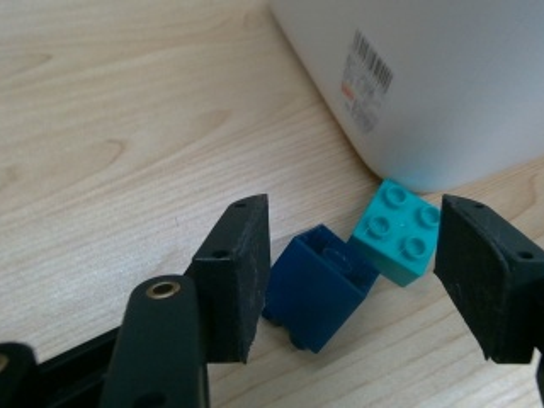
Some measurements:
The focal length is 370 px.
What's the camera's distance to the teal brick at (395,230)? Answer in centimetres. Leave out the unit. 14.8
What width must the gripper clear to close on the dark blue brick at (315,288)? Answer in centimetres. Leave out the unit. 3.0
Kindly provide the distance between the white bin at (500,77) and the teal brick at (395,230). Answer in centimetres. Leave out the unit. 6.9
